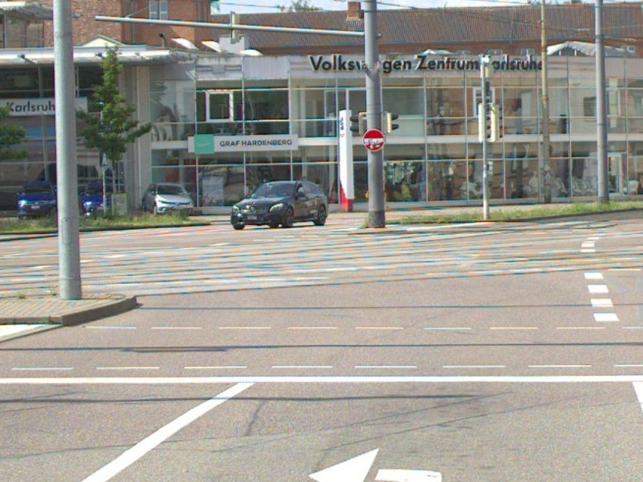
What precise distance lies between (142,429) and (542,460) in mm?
2759

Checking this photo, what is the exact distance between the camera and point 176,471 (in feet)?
44.0

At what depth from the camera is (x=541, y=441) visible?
49.5 ft

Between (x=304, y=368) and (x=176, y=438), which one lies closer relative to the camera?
(x=176, y=438)

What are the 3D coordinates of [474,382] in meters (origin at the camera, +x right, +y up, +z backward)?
(1.15, -1.06, -19.51)

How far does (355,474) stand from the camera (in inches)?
529

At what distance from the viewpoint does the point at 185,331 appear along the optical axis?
1024 inches

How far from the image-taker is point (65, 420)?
53.1 ft

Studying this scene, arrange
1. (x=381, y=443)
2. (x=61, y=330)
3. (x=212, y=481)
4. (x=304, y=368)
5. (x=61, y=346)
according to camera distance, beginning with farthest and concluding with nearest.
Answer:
1. (x=61, y=330)
2. (x=61, y=346)
3. (x=304, y=368)
4. (x=381, y=443)
5. (x=212, y=481)

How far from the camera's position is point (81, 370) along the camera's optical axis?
67.6 feet

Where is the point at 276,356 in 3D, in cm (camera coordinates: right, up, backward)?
(-39, -99, -2242)

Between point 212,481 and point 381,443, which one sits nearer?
point 212,481

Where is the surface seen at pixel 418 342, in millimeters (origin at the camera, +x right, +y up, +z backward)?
(915, -948, -24502)

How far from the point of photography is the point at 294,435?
15446mm

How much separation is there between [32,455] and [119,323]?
43.0 ft

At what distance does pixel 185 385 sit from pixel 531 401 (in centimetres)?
276

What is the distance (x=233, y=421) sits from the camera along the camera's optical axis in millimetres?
16278

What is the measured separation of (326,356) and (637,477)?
9.25m

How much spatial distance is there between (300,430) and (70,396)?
290 cm

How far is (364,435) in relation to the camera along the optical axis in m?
15.4

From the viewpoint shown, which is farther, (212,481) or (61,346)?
(61,346)

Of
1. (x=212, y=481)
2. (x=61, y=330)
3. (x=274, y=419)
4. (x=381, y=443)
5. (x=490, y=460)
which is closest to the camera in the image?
(x=212, y=481)

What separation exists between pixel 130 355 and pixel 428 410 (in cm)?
594
